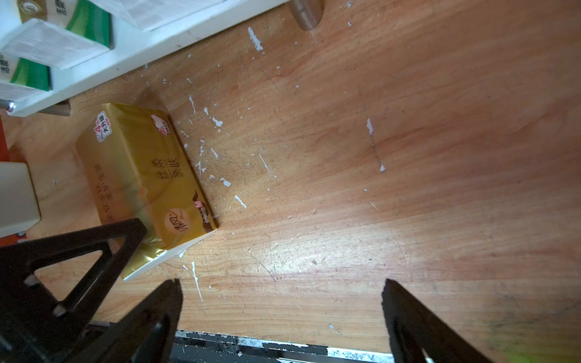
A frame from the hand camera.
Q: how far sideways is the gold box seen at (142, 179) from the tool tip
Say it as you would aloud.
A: Left: one hundred forty-one millimetres.
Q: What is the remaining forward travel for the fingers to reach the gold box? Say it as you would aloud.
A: One hundred fourteen millimetres.
